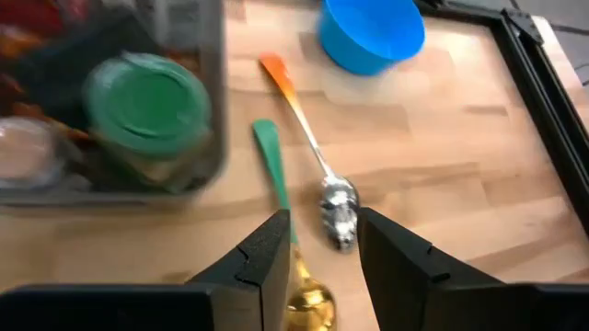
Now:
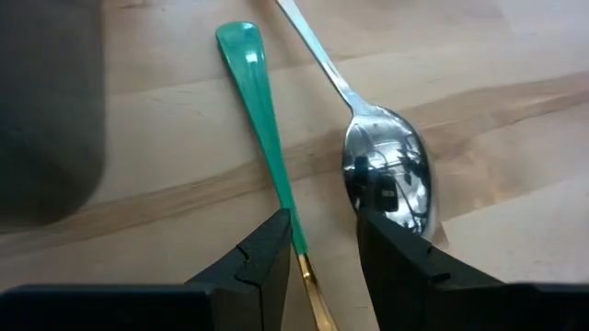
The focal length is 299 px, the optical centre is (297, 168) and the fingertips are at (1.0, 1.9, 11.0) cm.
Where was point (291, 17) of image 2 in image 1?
[299, 118]
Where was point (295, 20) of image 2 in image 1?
[301, 120]
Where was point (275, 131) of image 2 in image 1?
[283, 178]
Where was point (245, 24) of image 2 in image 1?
[269, 120]
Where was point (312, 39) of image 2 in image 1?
[308, 130]
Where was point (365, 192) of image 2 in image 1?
[329, 217]
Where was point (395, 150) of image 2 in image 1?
[344, 196]
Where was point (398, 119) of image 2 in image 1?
[346, 180]
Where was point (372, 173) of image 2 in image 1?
[333, 207]
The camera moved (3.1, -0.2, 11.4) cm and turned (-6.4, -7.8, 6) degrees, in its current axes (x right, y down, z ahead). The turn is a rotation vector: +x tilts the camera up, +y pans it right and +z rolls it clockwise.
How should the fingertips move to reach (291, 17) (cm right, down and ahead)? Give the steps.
In image 1: (299, 118)
Lens distortion: small
With the camera's turn undone = (299, 118) rotated by (6.4, 7.8, -6) degrees = (333, 80)
Parallax in y = 80 - 17 = 63 px
Pixels from centre = 80 - 168 = -88 px
Depth = (focal length * move down - pixels from centre * move ahead) / parallax = (299 * (-0.2) - (-88) * 11.4) / 63 = (-59.8 - (-1003.2)) / 63 = 943.4 / 63 = 15.0 cm
Right of the camera = (x - centre x) * depth / focal length = (291 - 297) * 15.0 / 299 = -0.3 cm
Down from the camera = (y - centre y) * depth / focal length = (17 - 168) * 15.0 / 299 = -7.6 cm
From the fingertips = (right, down, depth) - fingertips = (-0.3, -7.6, 15.0) - (1.0, 1.9, 11.0) = (-1.3, -9.5, 4.0) cm
If I closed now, would that point be between the fingertips? no
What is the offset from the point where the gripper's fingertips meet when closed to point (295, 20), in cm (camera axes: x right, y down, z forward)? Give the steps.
In image 1: (301, 120)
Lens distortion: small
With the camera's turn undone = (301, 120) rotated by (6.4, 7.8, -6) degrees = (336, 82)
Parallax in y = 82 - 20 = 62 px
Pixels from centre = 82 - 168 = -86 px
Depth = (focal length * move down - pixels from centre * move ahead) / parallax = (299 * (-0.2) - (-86) * 11.4) / 62 = (-59.8 - (-980.4)) / 62 = 920.6 / 62 = 14.8 cm
Right of the camera = (x - centre x) * depth / focal length = (295 - 297) * 14.8 / 299 = -0.1 cm
Down from the camera = (y - centre y) * depth / focal length = (20 - 168) * 14.8 / 299 = -7.3 cm
From the fingertips = (right, down, depth) - fingertips = (-0.1, -7.3, 14.8) - (1.0, 1.9, 11.0) = (-1.1, -9.2, 3.8) cm
If I closed now, would that point be between the fingertips? no
